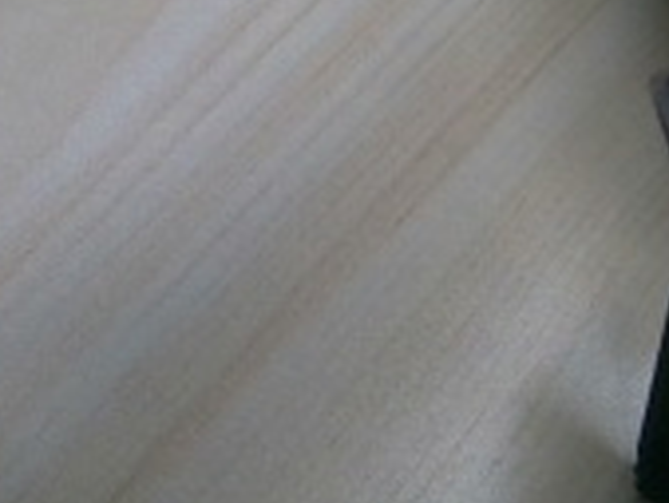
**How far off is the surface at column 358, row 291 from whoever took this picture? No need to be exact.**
From the lens, the surface at column 358, row 291 is about 0.12 metres away.

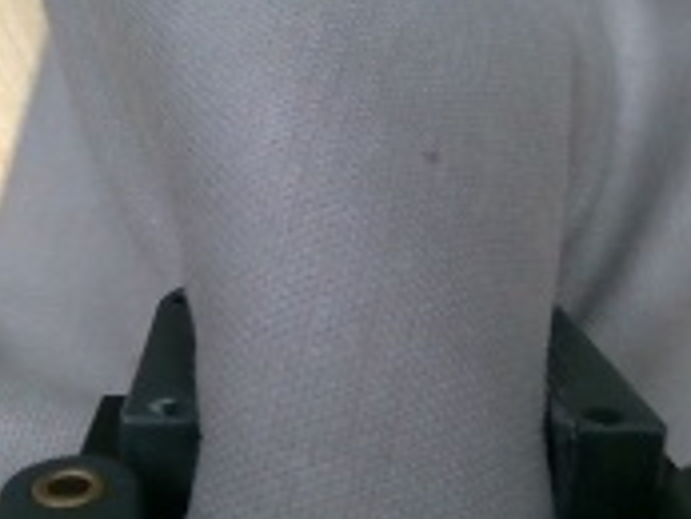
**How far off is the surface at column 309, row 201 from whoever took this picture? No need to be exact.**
From the lens, the surface at column 309, row 201 is about 0.08 metres away.

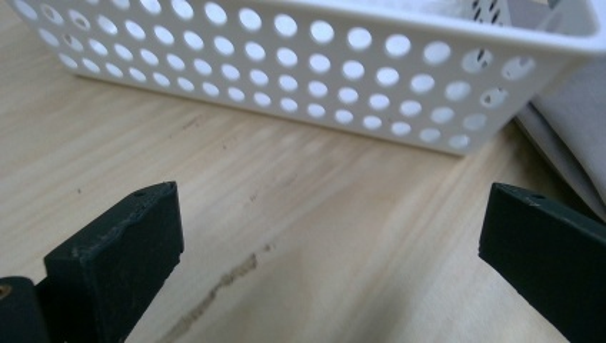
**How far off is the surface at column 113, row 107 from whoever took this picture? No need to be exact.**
From the lens, the surface at column 113, row 107 is about 0.18 metres away.

